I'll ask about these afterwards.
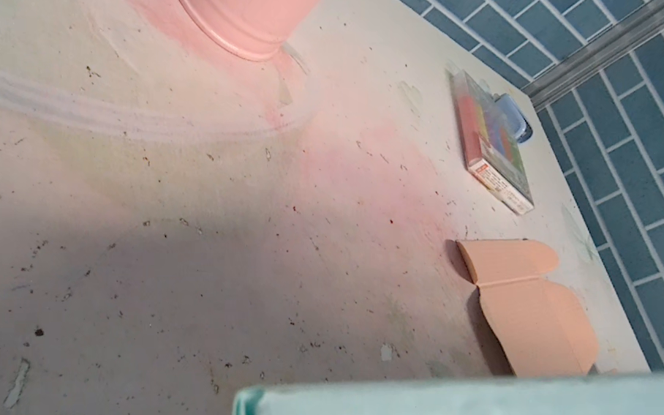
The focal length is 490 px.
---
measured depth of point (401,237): 38.8 cm
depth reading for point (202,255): 24.0 cm
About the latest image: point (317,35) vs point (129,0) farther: point (317,35)
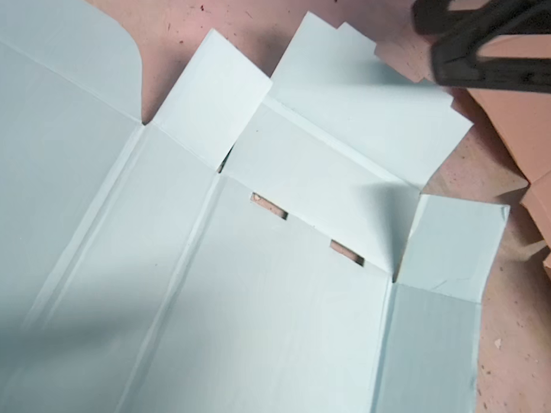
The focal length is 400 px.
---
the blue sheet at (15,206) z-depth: 13.4 cm
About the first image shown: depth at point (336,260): 31.7 cm
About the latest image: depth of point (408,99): 20.8 cm
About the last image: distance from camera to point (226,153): 19.1 cm
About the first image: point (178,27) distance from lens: 30.8 cm
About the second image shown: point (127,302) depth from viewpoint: 14.5 cm
